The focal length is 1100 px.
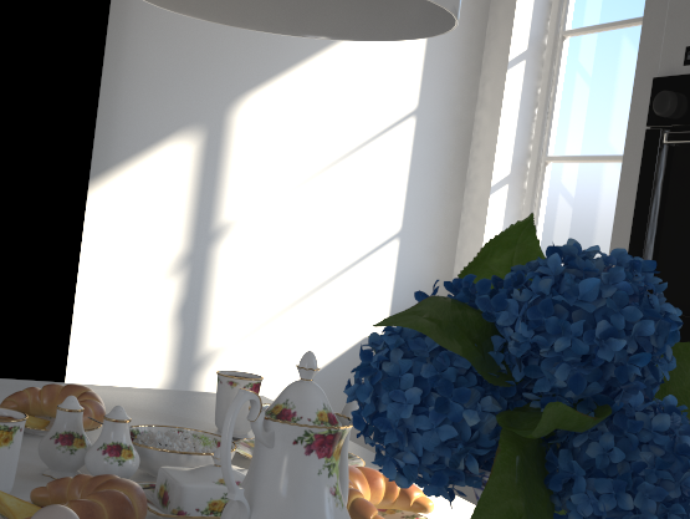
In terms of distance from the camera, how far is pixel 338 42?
4049 millimetres

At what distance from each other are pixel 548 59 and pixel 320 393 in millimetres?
3376

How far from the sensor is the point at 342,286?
4.14 metres

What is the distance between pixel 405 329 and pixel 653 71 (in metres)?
2.16

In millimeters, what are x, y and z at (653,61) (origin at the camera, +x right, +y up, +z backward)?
(730, 471, -2717)

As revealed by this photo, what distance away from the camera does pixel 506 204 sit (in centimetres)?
422

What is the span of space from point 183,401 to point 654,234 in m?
1.24

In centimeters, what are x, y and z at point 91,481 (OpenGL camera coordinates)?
(-27, -23, -114)

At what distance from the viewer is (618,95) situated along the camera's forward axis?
3898 millimetres

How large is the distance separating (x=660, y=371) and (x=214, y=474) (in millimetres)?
644

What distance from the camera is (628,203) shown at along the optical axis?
274cm

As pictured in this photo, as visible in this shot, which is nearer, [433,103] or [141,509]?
[141,509]

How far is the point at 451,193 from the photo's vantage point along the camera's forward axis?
4313 mm

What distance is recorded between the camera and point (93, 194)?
12.1 feet

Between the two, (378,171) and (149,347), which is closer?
(149,347)

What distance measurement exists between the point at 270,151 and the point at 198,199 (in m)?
0.32

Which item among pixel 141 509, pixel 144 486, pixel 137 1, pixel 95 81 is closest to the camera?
pixel 141 509

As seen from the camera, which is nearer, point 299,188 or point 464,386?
point 464,386

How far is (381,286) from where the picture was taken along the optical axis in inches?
166

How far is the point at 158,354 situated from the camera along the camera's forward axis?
3.84 m

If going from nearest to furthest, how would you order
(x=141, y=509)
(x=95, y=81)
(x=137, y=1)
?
(x=141, y=509) → (x=95, y=81) → (x=137, y=1)

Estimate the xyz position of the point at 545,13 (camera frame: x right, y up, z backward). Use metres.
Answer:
(0.74, 0.92, -4.22)

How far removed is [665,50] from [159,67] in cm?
176
